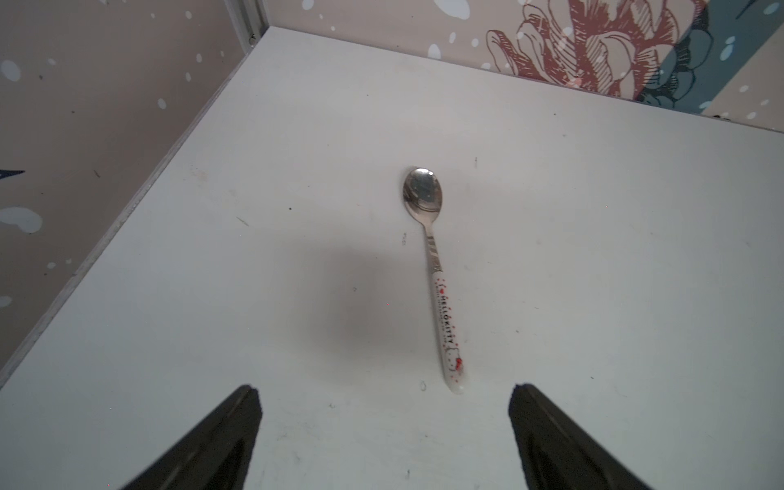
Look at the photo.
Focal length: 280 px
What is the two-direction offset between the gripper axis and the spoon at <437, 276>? right by 4.0cm, down by 3.6cm
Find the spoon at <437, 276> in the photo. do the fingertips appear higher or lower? lower
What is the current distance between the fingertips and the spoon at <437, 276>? 13.3cm
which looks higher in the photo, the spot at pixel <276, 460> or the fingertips the fingertips
